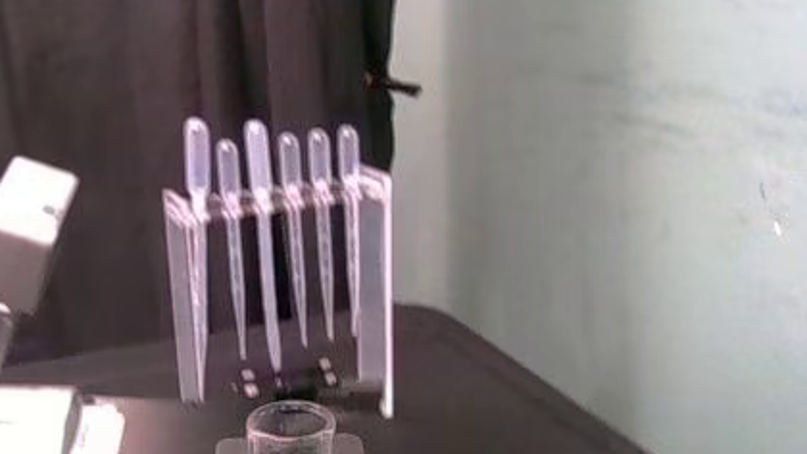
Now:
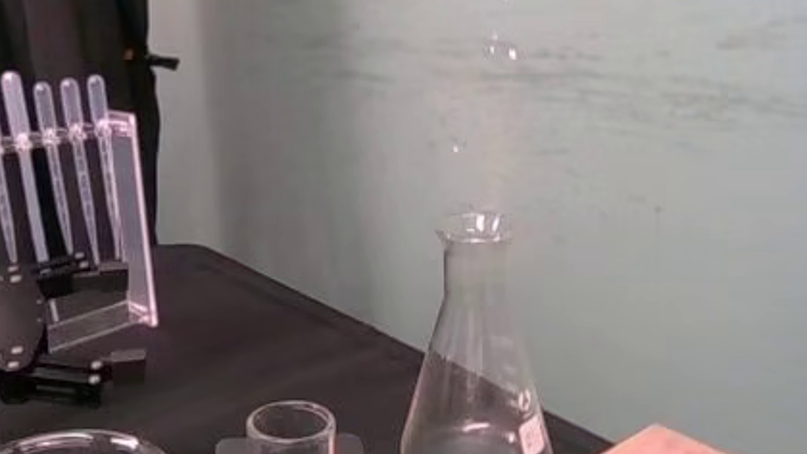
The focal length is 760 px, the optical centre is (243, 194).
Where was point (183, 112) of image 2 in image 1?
[419, 141]
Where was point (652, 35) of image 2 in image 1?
out of view
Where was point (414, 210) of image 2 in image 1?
[705, 293]
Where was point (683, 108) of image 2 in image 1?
out of view
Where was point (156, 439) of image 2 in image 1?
out of view
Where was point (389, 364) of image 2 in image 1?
out of view
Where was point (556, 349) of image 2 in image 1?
out of view
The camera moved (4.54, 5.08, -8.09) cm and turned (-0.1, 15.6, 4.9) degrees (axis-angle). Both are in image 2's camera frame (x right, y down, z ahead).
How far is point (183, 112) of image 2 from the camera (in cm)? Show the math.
Same point in image 1: (419, 141)
Lens distortion: small
With the camera's turn undone = (419, 141) rotated by (0.1, -15.6, -4.9) degrees = (204, 135)
Disparity in y = 135 - 112 = 23 px
Pixels from centre = 135 - 194 = -59 px
Depth = (focal length * move down - pixels from centre * move ahead) / disparity = (760 * 5.08 - (-59) * (-8.09)) / 23 = (3860.8 - 477.31) / 23 = 3383.49 / 23 = 147.1 cm
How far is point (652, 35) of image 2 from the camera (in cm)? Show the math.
Same point in image 1: out of view, so can't triangulate
Estimated depth: about 66.1 cm
